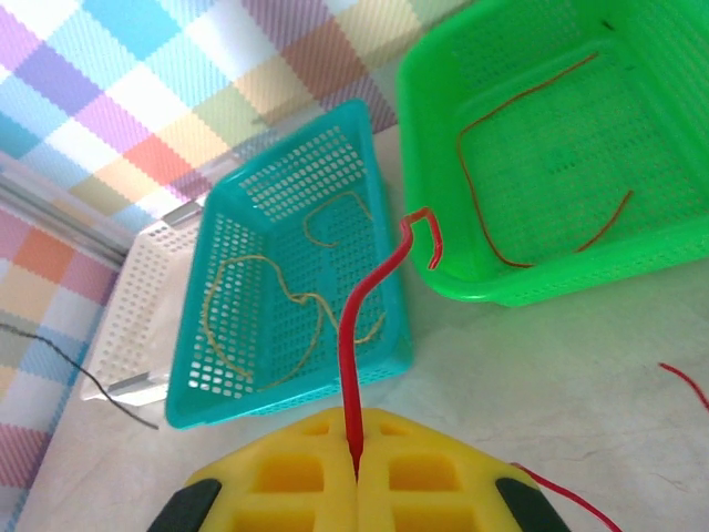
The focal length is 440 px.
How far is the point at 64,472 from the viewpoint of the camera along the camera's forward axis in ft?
2.129

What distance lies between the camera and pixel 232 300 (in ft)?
1.774

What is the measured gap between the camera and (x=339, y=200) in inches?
23.74

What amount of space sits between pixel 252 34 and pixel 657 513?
2.053 feet

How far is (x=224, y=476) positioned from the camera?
0.216 ft

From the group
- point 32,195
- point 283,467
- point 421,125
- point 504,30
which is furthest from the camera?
point 32,195

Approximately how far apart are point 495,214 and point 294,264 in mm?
270

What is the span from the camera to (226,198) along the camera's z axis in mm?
610

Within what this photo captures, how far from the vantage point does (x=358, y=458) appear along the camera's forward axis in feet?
0.232

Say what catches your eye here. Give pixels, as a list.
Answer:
- red cable (348,355)

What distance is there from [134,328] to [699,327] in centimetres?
68.4

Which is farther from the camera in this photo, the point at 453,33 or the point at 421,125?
the point at 453,33

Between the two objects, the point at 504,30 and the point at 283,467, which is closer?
the point at 283,467

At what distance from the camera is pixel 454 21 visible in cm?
50.2

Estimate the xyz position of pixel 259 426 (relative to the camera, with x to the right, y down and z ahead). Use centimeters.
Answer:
(-10.1, 17.8, 48.8)

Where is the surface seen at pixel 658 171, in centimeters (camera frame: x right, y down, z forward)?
(27.1, -8.4, 37.7)

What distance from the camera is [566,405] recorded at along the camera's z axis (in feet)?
1.089

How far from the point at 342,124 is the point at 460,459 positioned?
51.4cm
